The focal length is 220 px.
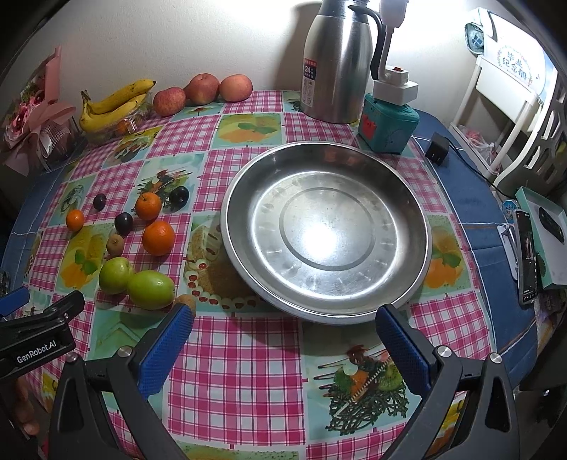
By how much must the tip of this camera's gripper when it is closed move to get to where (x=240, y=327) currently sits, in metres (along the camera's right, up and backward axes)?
(-0.041, -0.042, -0.062)

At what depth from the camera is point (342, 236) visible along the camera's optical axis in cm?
24.1

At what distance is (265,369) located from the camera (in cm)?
16.7

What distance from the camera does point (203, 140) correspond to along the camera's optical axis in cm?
32.4

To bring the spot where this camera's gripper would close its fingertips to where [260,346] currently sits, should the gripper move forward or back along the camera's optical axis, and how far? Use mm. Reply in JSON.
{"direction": "forward", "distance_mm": 52}

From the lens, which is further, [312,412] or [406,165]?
[406,165]

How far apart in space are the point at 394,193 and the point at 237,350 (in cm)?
26.1

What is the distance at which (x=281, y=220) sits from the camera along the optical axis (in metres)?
0.249

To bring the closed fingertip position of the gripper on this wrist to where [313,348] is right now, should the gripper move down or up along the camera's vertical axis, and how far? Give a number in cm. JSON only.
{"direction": "down", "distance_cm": 5.9}

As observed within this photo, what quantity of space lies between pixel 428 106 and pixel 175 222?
0.704m

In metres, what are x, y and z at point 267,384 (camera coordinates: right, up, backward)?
(-0.013, -0.122, -0.159)

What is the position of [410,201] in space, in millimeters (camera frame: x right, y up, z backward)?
(160, 53, -236)

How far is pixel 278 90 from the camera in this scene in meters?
0.432

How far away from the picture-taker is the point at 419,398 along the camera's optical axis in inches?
5.51

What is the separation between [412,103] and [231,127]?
510 millimetres

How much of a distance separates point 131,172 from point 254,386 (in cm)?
36.8

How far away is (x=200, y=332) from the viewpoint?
0.187m

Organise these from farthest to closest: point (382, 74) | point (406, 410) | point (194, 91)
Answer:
point (194, 91) > point (382, 74) > point (406, 410)

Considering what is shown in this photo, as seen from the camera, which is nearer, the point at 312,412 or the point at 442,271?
the point at 312,412

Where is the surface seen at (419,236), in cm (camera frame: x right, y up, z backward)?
(15.7, 0.8, -21.4)

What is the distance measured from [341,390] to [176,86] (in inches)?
25.93

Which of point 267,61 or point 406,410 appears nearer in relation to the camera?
point 406,410

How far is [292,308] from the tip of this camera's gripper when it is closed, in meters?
0.043

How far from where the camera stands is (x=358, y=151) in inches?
10.59

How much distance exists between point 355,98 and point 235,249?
1.142 feet

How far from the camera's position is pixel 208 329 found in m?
0.188

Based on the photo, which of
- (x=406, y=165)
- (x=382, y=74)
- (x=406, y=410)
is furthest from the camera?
(x=406, y=165)
